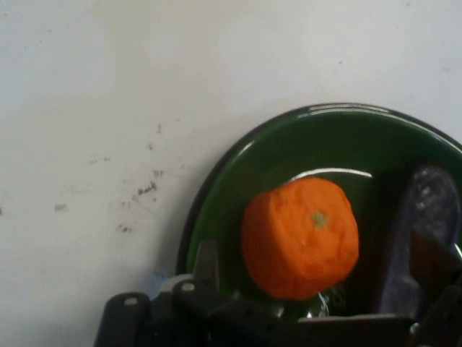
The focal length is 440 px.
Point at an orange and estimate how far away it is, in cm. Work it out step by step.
Location: (299, 239)
Opposite edges: (243, 259), (356, 221)
Size in pixels = √((356 − 243)² + (259 − 221)²) = 119 px
True size ≈ 6.5 cm
Depth = focal length × true size / size in pixels = 440 × 6.5 / 119 = 24.0 cm
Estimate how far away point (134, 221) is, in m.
0.25
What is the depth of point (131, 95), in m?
0.28
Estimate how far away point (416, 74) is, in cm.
34.1
